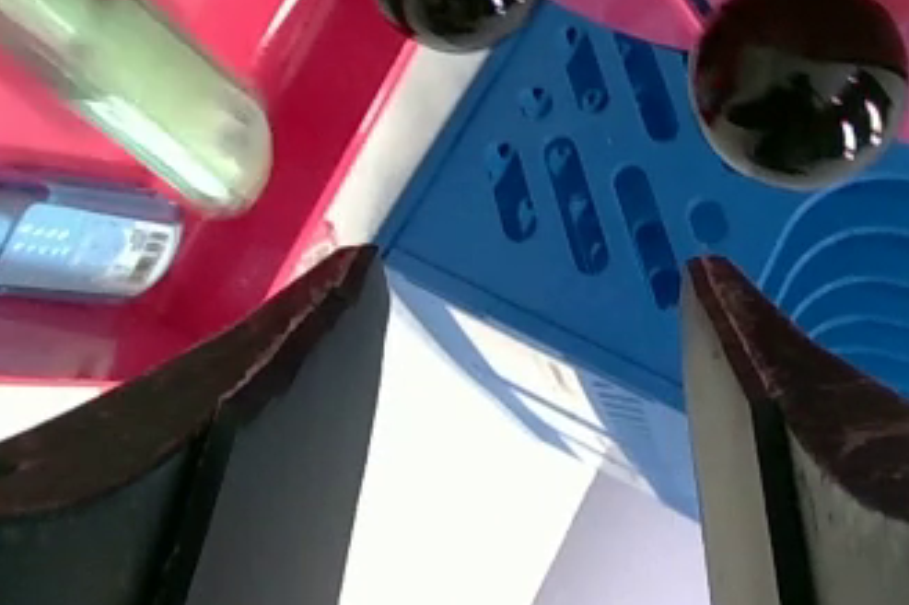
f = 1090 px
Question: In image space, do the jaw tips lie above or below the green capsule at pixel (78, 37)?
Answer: below

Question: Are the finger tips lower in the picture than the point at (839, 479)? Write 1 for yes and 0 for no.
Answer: 0

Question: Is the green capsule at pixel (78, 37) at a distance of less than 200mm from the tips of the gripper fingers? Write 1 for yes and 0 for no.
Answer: 1

